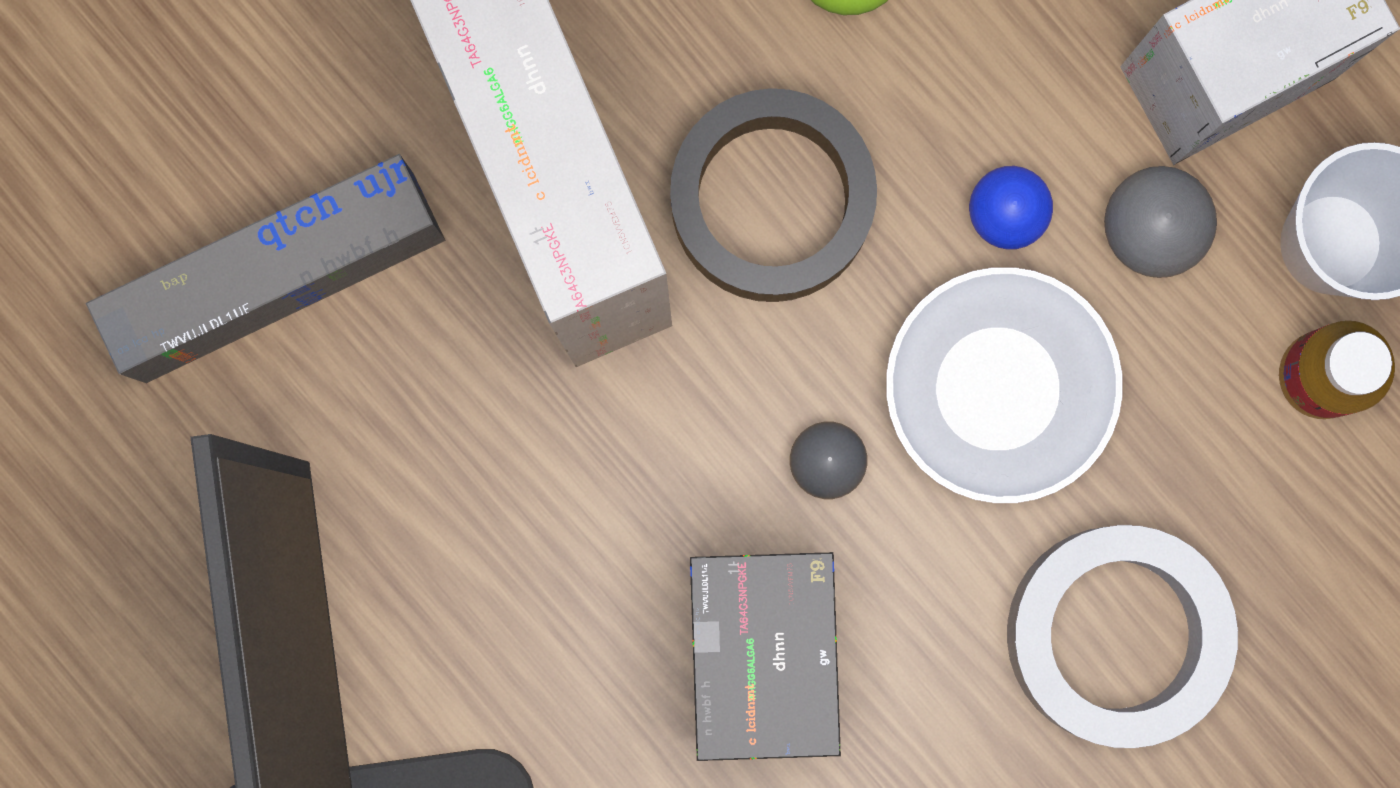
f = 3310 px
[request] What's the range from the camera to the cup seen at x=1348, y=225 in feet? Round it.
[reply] Roughly 6 feet
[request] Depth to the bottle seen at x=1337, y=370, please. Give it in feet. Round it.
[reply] Roughly 5 feet
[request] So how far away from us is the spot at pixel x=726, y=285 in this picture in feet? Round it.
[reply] Roughly 6 feet
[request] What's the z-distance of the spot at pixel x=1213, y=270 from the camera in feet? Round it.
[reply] Roughly 6 feet
